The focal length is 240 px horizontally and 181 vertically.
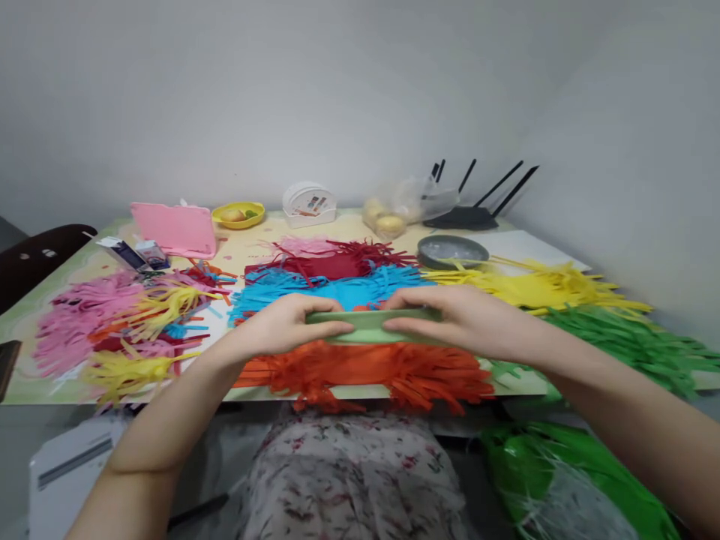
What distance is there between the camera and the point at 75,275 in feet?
1.645

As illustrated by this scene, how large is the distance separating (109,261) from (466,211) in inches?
46.50

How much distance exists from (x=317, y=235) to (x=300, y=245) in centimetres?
7.0

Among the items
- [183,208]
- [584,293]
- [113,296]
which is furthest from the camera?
[584,293]

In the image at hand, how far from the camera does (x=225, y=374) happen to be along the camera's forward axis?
0.656 ft

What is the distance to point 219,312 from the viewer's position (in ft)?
1.586

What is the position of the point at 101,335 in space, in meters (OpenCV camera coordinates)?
(-0.507, 0.176, 0.358)

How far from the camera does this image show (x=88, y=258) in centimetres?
55.6

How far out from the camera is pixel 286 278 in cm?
54.8

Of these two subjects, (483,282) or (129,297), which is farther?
(483,282)

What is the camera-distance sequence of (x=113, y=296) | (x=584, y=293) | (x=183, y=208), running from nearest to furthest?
(x=113, y=296), (x=183, y=208), (x=584, y=293)

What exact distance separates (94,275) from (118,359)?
427 millimetres

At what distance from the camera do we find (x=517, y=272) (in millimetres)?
711

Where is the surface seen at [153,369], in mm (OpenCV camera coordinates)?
(-339, 222, 322)

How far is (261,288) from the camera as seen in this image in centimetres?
53.5

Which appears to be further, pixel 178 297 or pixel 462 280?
pixel 462 280

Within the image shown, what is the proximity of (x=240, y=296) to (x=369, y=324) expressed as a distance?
404 millimetres

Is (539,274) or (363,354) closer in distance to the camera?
(363,354)

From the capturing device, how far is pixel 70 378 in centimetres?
31.5

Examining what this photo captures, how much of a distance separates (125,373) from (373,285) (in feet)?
1.729

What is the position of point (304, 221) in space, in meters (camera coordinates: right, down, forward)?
(-0.197, -0.233, 0.839)

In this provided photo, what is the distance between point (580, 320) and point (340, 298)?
490mm

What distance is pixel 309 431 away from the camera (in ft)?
1.643
